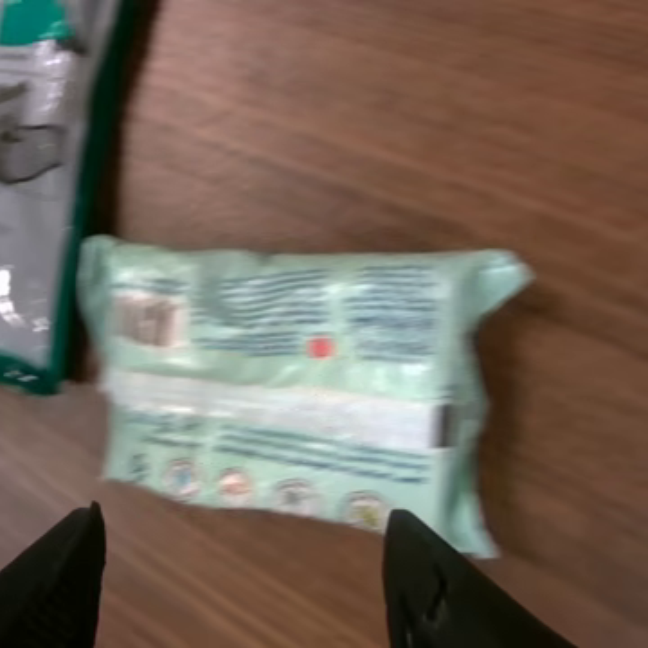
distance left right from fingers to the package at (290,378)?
1.3 cm right.

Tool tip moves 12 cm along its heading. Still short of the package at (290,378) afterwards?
No.

